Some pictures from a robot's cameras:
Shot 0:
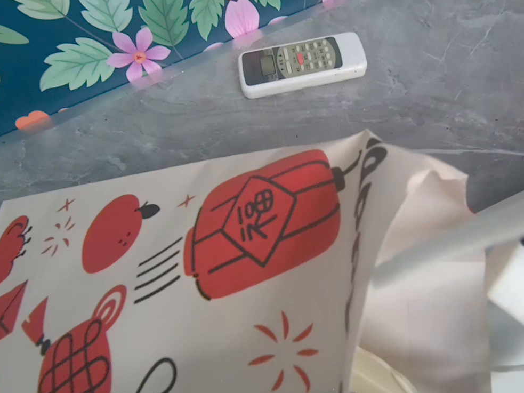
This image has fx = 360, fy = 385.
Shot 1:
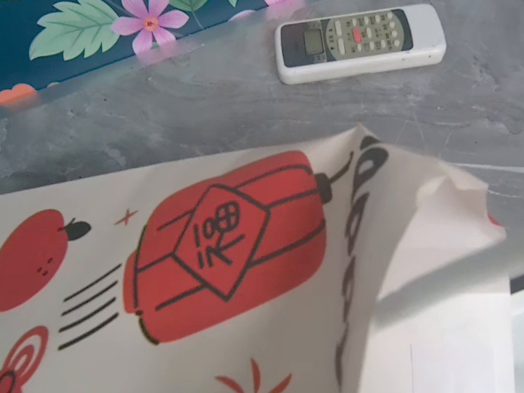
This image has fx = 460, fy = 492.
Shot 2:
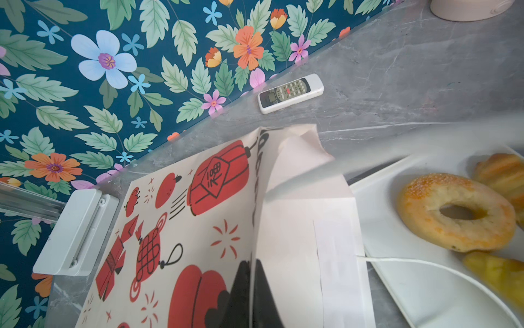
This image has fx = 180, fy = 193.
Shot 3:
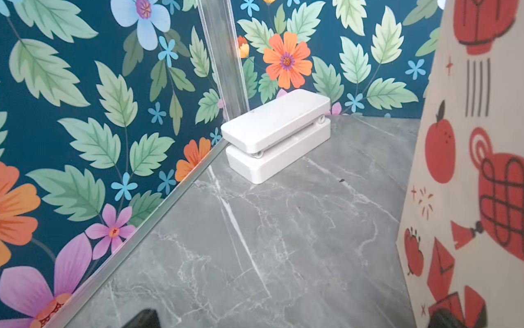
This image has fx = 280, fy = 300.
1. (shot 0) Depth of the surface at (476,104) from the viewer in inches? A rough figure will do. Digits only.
13
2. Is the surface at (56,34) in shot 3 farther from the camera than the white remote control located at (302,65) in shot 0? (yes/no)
no
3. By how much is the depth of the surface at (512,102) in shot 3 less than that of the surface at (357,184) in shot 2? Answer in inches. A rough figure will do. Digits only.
7
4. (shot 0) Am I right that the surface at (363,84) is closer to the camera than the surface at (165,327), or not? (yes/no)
no
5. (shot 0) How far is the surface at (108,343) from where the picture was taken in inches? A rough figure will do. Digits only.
7
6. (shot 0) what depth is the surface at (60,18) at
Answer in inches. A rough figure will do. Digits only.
16
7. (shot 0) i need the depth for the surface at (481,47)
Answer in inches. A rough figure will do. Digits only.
14
